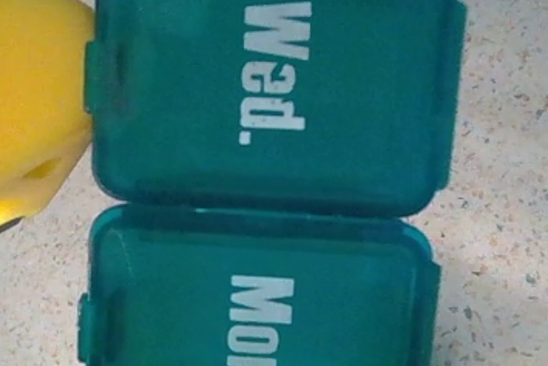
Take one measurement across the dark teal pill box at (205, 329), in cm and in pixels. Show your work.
Physical span ~ 4.0 cm
Edges: (81, 322), (431, 343)
Span in pixels = sqrt((431 - 81)**2 + (343 - 322)**2) = 351 px
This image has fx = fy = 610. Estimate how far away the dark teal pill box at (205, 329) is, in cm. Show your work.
Depth = focal length * physical span / span in pixels = 610 * 4.0 / 351 = 7.0 cm
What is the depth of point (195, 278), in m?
0.07
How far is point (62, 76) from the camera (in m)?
0.07
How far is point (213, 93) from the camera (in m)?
0.07
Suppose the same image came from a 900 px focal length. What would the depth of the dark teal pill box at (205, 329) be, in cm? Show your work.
Depth = focal length * physical span / span in pixels = 900 * 4.0 / 351 = 10.3 cm
